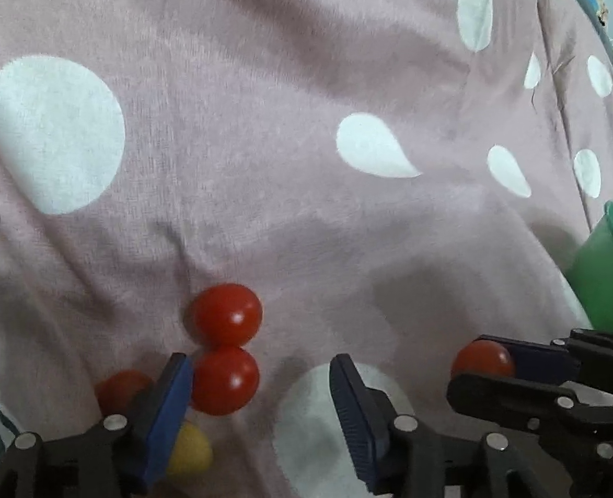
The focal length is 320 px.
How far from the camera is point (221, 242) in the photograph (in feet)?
0.450

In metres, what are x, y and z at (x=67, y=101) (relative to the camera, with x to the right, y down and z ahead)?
(-0.092, -0.064, 0.092)

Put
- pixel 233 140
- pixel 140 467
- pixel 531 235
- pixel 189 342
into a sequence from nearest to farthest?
pixel 140 467
pixel 189 342
pixel 233 140
pixel 531 235

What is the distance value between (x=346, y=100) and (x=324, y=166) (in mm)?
63

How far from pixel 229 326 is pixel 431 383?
103 mm

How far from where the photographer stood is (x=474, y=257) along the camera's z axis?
18.4 cm

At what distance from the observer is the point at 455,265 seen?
18.1cm

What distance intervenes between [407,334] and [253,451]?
9.5 centimetres

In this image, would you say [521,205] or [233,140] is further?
[521,205]

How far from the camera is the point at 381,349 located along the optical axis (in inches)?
5.91

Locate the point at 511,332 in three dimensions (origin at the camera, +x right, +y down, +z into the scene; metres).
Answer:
(0.127, 0.046, 0.162)

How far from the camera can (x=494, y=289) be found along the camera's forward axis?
175mm

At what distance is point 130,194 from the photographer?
0.115 meters

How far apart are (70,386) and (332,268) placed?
5.09 inches

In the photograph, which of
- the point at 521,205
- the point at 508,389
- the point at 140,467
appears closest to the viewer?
the point at 140,467

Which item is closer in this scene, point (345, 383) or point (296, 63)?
point (345, 383)

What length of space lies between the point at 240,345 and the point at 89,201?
0.086 meters

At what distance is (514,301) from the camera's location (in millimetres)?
170

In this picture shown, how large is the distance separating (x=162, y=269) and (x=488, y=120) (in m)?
0.350

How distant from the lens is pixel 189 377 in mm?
103

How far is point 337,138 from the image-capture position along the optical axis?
20.2cm

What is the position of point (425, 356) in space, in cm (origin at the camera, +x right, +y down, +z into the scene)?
(6.2, 5.3, 15.1)

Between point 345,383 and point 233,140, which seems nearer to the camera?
point 345,383
